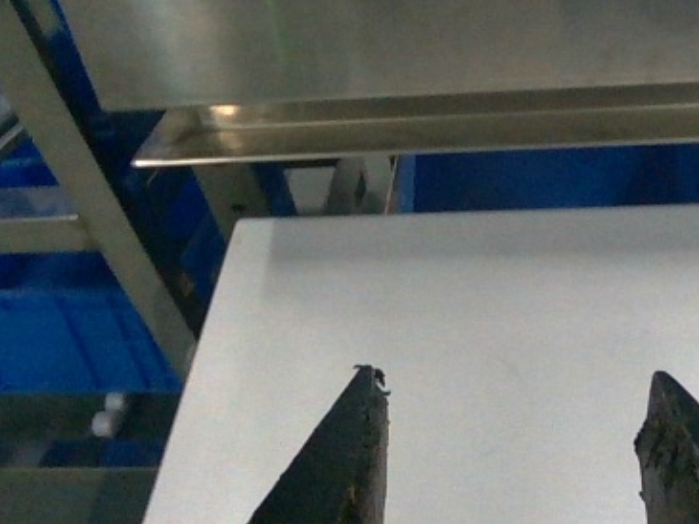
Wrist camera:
Report the depth value at the white tabletop at (579, 343). (in mm)

370 mm.

Depth estimate for pixel (315, 402), please. (in mm)

380 mm.

For the log: distance between the white tabletop at (579, 343) and pixel (315, 402)? (in mm)

132 mm.

Measure pixel (150, 264) to pixel (146, 20), straight line. (in mm)

330 mm.

Find the depth of pixel (458, 43). (in mm)

313 mm.

Straight-line distance, pixel (577, 87) to pixel (682, 25)? (in mm)

65 mm.

Please tell me the depth of pixel (682, 25) as seen from the camera. (in mm)

291 mm.

Which is the far one, pixel (108, 56) or pixel (150, 264)?

Pixel (150, 264).

